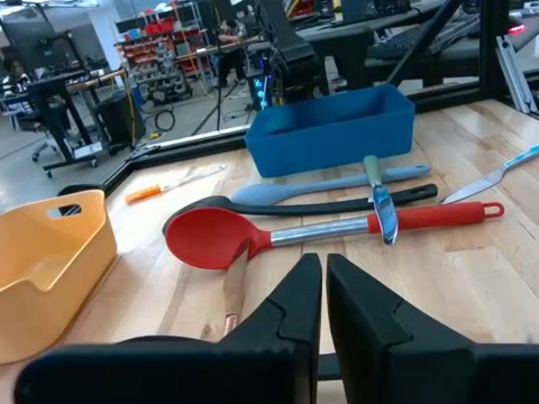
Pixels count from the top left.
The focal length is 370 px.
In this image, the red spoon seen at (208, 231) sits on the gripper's left.
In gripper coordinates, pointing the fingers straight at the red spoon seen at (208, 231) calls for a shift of 97 mm left and 103 mm down.
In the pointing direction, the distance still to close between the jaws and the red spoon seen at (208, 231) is 256 mm.
